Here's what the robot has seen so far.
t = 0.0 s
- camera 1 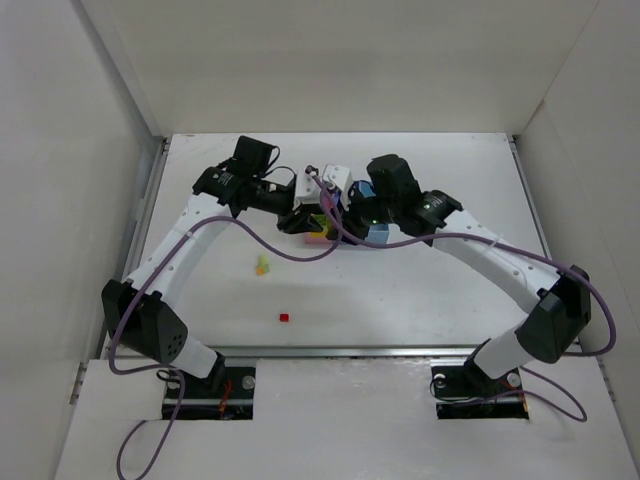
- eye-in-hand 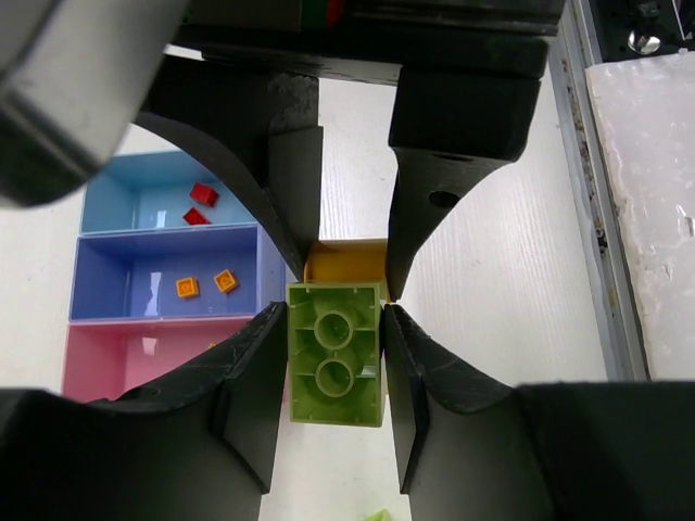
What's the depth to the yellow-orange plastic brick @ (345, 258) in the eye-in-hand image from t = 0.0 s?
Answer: Roughly 0.162 m from the viewpoint.
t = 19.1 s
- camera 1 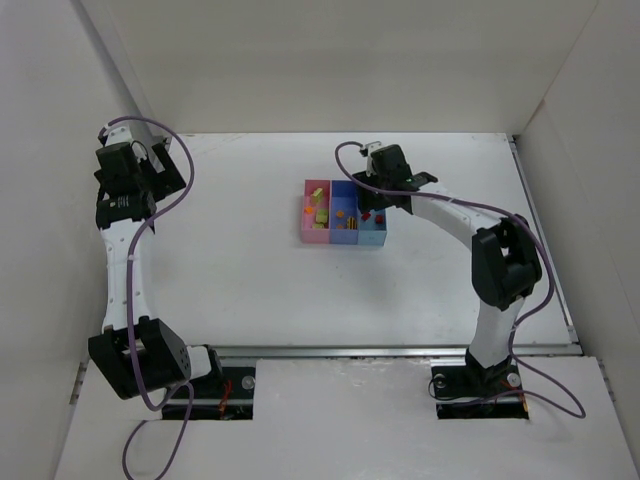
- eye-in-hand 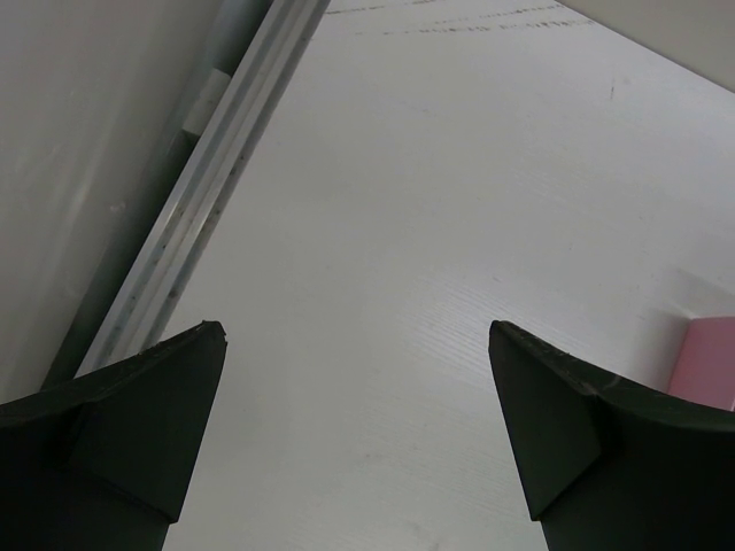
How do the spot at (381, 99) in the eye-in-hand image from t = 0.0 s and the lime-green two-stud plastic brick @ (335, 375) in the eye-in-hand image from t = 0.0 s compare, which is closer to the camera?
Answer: The lime-green two-stud plastic brick @ (335, 375) in the eye-in-hand image from t = 0.0 s is closer.
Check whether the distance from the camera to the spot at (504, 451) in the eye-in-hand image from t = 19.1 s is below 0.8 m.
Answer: yes
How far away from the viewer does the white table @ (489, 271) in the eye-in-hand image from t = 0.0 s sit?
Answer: The white table @ (489, 271) in the eye-in-hand image from t = 0.0 s sits about 0.386 m away.
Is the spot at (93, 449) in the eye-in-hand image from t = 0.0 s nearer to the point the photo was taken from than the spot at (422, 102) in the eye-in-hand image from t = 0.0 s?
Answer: yes
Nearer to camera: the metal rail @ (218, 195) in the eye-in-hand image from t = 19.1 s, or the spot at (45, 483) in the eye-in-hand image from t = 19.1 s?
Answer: The spot at (45, 483) in the eye-in-hand image from t = 19.1 s, I think.
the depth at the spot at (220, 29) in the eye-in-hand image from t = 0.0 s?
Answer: The spot at (220, 29) in the eye-in-hand image from t = 0.0 s sits about 0.076 m away.
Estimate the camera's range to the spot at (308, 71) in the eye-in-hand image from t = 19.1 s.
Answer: The depth is 0.414 m.
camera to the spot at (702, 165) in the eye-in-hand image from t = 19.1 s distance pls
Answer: The camera is 0.459 m from the spot at (702, 165) in the eye-in-hand image from t = 19.1 s.
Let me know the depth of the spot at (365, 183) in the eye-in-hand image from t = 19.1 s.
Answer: The camera is 0.408 m from the spot at (365, 183) in the eye-in-hand image from t = 19.1 s.
